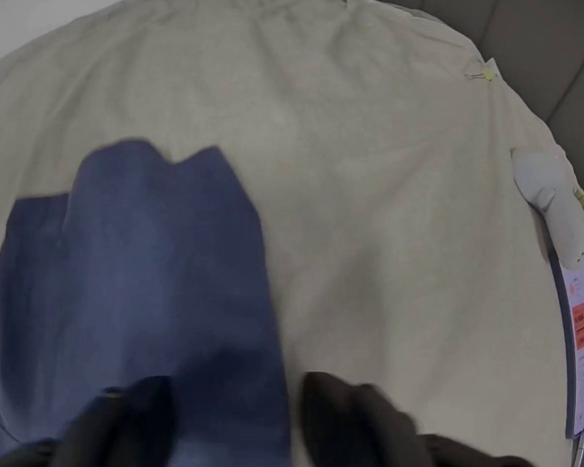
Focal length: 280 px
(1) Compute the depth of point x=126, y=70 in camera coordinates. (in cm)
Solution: About 22 centimetres.
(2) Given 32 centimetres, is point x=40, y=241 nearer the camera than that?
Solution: Yes.
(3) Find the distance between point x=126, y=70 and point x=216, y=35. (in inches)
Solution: About 5 inches.
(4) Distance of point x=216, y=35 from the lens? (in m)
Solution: About 0.27 metres.
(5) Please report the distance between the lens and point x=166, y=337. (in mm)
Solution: About 141 millimetres.
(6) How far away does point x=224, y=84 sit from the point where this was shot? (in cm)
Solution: About 21 centimetres.
